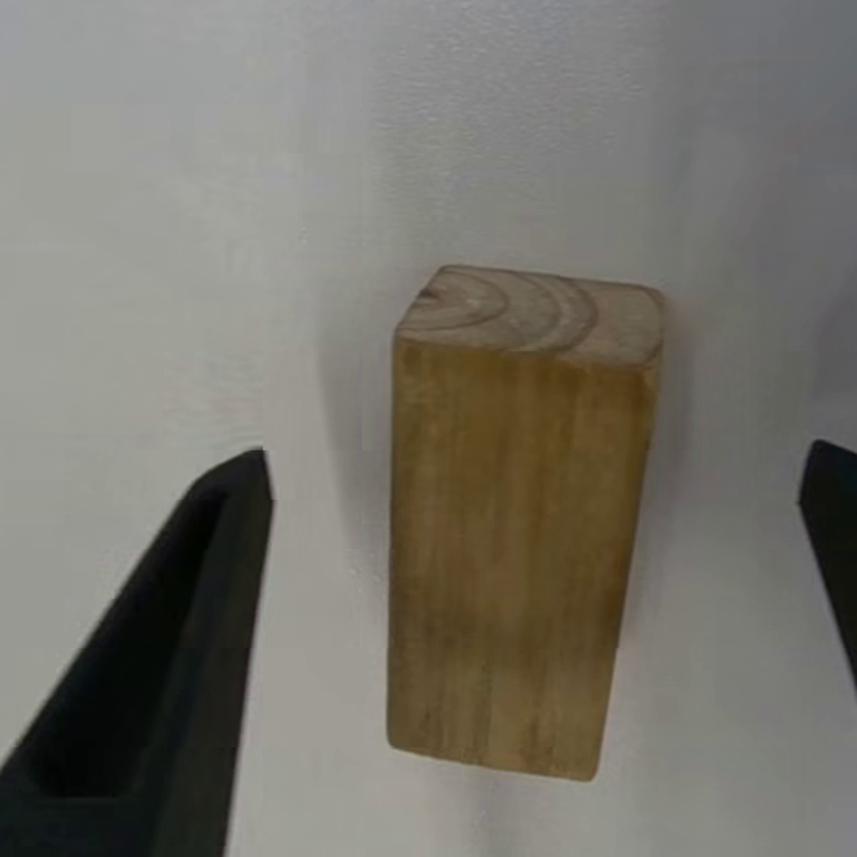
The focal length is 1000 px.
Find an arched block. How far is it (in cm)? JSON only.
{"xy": [522, 529], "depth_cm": 11.0}
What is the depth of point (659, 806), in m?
0.171
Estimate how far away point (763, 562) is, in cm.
14.4
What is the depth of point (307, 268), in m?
0.136
